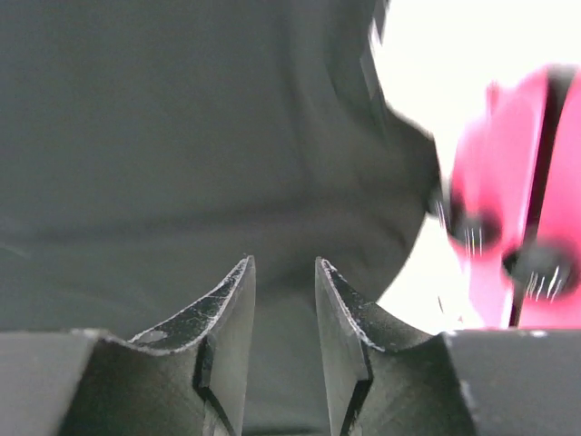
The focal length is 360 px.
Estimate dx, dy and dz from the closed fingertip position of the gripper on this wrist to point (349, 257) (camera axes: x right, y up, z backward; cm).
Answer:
(5.6, -1.3, -16.4)

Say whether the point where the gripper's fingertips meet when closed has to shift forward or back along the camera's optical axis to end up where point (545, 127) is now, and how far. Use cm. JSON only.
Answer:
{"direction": "forward", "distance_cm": 3.1}

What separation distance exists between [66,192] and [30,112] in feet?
0.241

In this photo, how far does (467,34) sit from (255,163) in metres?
0.197

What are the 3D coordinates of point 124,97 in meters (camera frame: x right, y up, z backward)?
(-0.138, 0.102, -0.297)

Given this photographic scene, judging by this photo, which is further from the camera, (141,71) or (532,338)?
(141,71)

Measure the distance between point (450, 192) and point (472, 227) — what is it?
1.95 inches

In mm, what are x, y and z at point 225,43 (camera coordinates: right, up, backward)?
(-51, 141, -282)

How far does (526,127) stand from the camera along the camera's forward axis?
19.2 cm

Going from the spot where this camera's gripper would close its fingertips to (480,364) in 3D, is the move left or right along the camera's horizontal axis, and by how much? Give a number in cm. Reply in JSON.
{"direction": "right", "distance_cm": 1.9}

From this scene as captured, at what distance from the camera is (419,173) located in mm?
295

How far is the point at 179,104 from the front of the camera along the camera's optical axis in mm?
295

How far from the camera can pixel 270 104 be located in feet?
0.954

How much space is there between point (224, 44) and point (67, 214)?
209 mm

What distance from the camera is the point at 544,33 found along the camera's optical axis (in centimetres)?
27.4

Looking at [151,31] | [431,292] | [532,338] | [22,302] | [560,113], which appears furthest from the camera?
[22,302]

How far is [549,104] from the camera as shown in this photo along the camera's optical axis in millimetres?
179

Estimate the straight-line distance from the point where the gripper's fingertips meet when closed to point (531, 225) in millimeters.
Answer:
137

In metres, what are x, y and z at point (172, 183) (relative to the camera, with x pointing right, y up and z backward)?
(-0.102, 0.031, -0.311)

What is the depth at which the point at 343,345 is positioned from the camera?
81 millimetres

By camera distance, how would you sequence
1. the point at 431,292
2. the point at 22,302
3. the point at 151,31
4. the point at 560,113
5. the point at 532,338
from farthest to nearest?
the point at 22,302 → the point at 431,292 → the point at 151,31 → the point at 560,113 → the point at 532,338

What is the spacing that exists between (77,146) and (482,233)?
1.080ft

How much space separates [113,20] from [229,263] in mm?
223

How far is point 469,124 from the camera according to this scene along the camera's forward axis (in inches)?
10.27

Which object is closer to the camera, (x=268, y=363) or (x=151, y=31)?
(x=151, y=31)

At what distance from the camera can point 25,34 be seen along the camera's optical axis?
292mm
